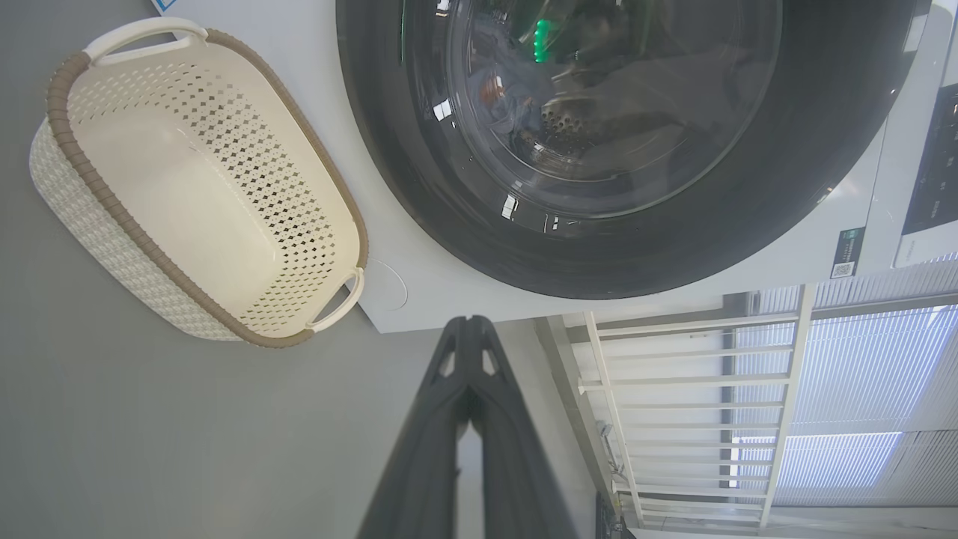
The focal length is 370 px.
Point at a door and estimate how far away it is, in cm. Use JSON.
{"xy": [808, 149], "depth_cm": 30.0}
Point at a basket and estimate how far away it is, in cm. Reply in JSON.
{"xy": [187, 188], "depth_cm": 41.7}
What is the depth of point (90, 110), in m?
0.28
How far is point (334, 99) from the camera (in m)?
0.40
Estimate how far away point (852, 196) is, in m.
0.33
